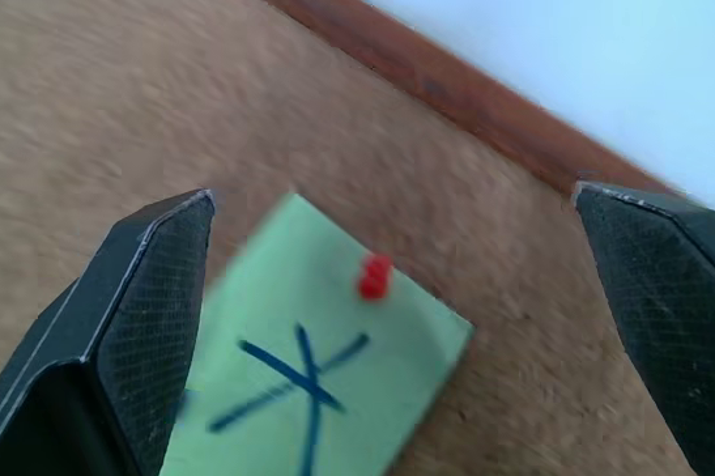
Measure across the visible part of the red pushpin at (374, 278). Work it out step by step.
True size ≈ 1.1 cm
Endpoints: (371, 299), (379, 254)
Size in the image = √((379 − 371)² + (299 − 254)²) = 46 px
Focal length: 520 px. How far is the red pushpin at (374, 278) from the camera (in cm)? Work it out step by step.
Distance = focal length × true size / size in the image = 520 × 1.1 / 46 = 12.4 cm
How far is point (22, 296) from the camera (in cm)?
11.9
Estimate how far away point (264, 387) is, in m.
0.11
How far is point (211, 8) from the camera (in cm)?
15.6
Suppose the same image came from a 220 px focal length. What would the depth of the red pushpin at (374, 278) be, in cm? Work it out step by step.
Distance = focal length × true size / size in the image = 220 × 1.1 / 46 = 5.3 cm
